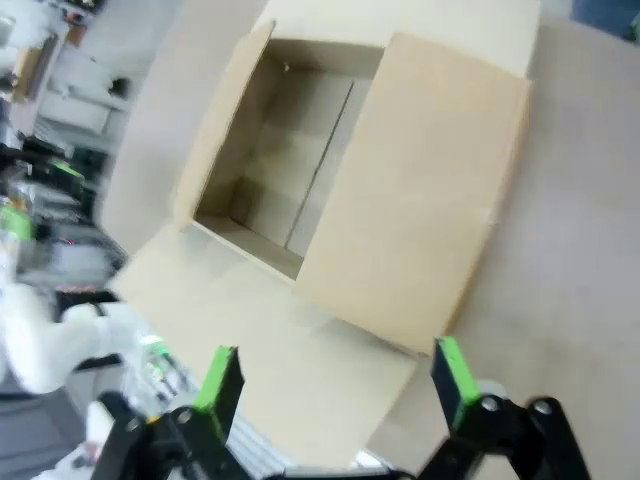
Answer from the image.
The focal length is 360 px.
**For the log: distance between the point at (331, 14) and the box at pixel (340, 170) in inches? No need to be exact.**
That's roughly 8 in.

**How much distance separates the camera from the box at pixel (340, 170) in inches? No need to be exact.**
Looks like 11 in.

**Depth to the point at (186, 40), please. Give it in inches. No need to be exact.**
Approximately 25 in.

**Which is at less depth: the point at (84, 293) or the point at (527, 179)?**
The point at (527, 179), I think.

